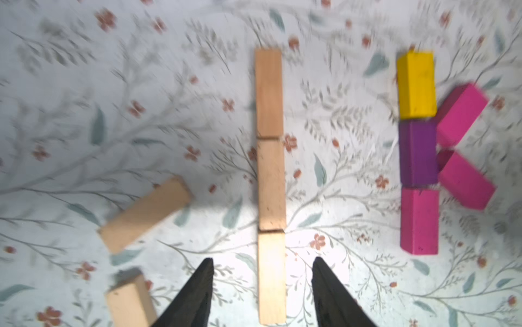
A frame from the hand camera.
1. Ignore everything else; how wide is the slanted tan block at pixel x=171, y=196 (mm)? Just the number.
24
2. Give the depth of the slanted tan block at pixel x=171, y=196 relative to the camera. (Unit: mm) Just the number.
155
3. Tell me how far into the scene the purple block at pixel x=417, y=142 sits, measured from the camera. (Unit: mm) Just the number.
177
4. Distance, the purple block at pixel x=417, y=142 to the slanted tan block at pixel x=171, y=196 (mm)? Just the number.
233
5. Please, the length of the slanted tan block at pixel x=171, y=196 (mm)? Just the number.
78
